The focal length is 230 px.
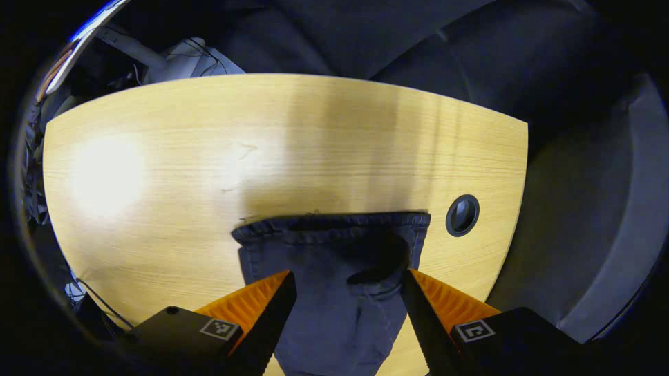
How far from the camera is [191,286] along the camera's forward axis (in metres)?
0.18

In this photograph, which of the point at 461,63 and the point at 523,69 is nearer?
the point at 523,69

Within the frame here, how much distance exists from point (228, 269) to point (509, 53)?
1.848ft

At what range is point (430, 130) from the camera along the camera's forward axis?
0.20 meters

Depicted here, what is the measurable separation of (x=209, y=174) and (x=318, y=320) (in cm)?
20.4

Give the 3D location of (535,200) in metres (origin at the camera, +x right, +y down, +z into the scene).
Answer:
(0.316, 0.023, 0.243)

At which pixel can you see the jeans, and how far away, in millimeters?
(330, 294), 201 millimeters

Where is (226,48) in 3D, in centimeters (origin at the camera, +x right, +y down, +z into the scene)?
(-50.6, -69.9, 71.1)

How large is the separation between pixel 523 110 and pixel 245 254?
1.745ft

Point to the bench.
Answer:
(157, 162)

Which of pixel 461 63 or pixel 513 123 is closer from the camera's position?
pixel 513 123

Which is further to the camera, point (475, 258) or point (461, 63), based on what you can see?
point (461, 63)

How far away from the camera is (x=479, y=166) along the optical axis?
0.724 feet

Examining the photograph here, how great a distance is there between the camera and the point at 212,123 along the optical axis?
0.506 ft

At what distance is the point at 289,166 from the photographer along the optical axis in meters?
0.18

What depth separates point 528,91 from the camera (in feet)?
0.84

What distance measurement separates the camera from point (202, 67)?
0.73 m

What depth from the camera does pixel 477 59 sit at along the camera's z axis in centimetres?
31.4

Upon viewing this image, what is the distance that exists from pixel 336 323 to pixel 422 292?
161 mm
